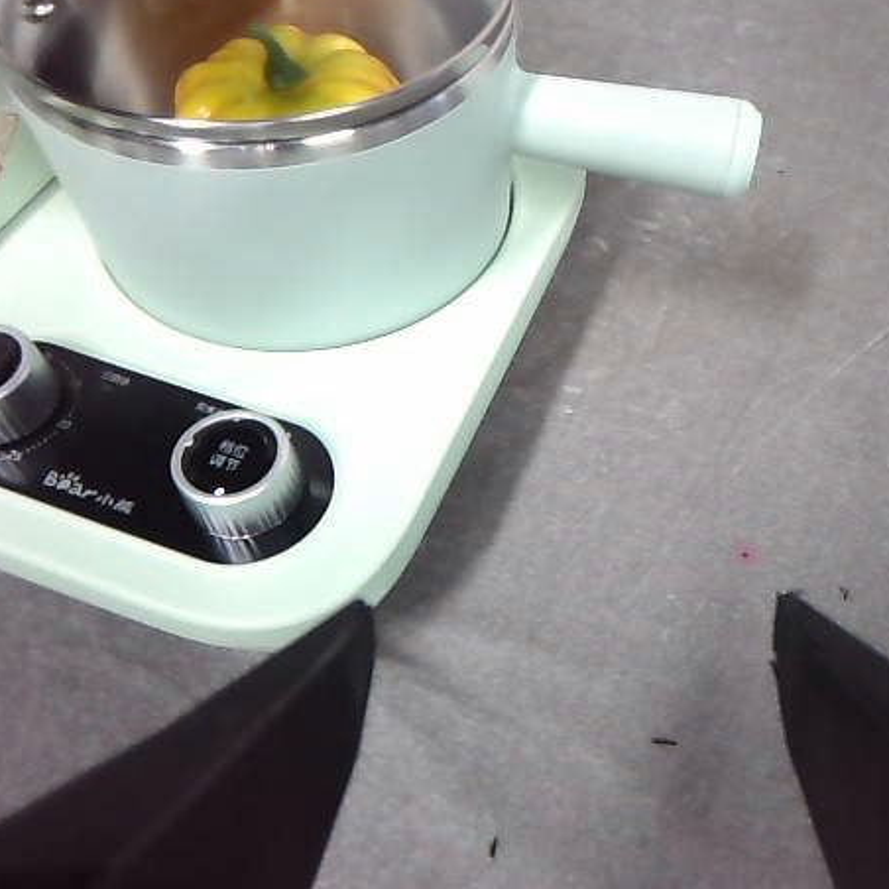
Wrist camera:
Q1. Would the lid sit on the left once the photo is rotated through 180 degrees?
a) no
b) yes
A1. a

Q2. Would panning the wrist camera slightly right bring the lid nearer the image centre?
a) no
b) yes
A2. a

